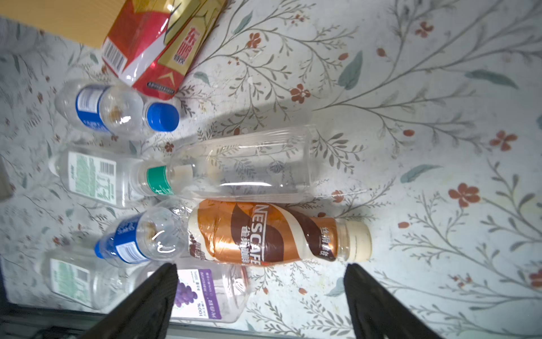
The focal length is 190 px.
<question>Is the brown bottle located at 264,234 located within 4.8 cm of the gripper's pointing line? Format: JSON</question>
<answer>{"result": true}</answer>
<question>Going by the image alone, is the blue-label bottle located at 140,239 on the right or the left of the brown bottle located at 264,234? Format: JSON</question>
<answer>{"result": "left"}</answer>
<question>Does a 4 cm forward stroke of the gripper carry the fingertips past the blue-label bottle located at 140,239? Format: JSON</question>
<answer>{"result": false}</answer>
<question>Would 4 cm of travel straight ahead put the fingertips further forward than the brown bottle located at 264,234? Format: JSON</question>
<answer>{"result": false}</answer>
